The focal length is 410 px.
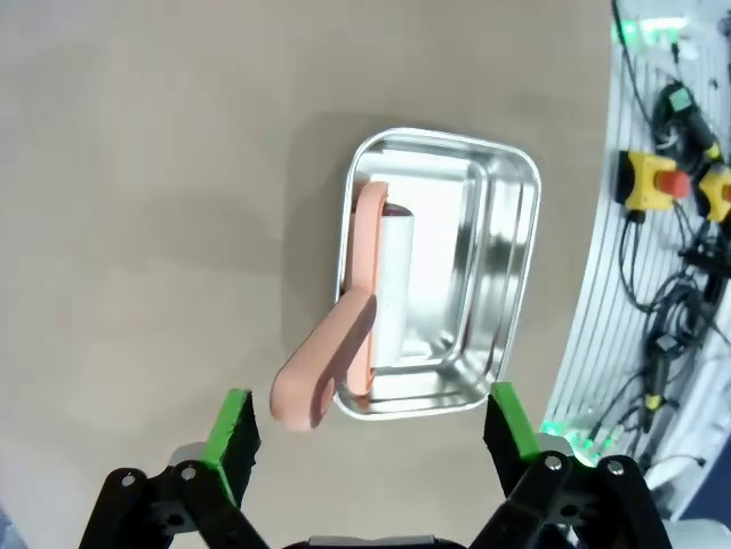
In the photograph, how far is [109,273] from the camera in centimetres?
24.8

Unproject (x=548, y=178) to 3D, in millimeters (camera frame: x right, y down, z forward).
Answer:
(151, -83, 310)

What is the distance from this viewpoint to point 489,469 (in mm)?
400

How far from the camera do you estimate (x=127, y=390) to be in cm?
27.6

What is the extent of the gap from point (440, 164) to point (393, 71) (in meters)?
0.073

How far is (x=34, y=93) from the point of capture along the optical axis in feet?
0.644

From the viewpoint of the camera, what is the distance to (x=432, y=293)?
31.1cm

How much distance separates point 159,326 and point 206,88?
0.165m

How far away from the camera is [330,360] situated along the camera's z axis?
0.505 ft

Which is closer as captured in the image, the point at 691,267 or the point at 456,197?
the point at 456,197

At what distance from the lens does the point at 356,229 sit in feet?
0.729

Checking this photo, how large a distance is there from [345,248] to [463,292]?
12.4 centimetres

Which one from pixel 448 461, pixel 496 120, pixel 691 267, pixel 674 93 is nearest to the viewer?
pixel 496 120

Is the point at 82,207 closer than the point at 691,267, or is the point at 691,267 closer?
the point at 82,207

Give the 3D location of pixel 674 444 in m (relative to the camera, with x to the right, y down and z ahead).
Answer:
(0.723, 0.381, 0.721)

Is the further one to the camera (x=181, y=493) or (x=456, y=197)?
(x=456, y=197)

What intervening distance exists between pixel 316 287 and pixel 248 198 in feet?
0.255

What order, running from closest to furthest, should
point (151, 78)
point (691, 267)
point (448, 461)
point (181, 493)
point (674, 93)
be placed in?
point (181, 493) → point (151, 78) → point (448, 461) → point (674, 93) → point (691, 267)

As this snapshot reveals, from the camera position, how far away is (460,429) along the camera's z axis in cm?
36.8

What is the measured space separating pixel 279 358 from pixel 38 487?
0.978 feet

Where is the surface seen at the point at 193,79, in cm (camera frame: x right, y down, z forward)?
(-10.8, -12.7, 22.6)

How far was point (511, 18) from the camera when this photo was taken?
26.2 cm

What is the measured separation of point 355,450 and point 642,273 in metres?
0.536
